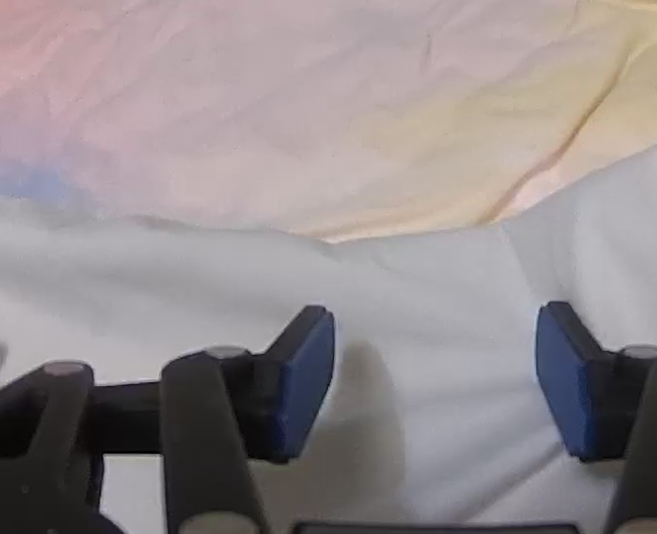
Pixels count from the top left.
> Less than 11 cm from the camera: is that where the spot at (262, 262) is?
no
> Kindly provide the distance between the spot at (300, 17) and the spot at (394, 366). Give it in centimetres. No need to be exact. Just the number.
23
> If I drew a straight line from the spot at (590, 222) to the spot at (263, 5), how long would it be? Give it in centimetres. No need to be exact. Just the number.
26
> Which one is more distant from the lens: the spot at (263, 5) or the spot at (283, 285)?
spot at (263, 5)
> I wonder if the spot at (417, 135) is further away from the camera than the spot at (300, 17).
no
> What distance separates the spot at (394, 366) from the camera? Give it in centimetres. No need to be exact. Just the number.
15
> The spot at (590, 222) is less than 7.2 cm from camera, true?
no
